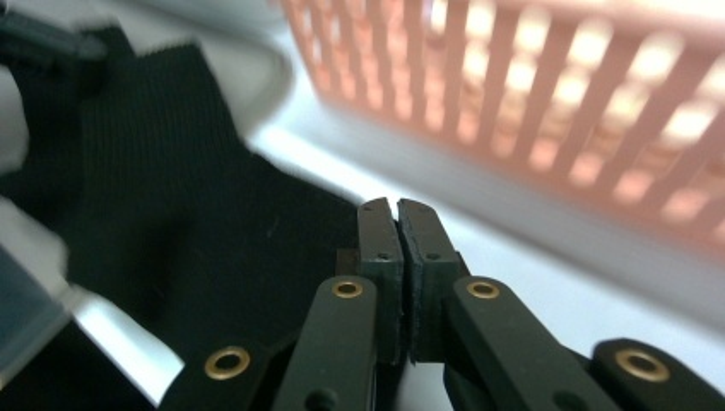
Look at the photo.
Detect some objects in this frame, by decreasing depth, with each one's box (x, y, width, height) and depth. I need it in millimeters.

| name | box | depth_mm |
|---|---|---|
| black cloth | [0, 27, 357, 382] | 166 |
| pink plastic basket | [284, 0, 441, 262] | 105 |

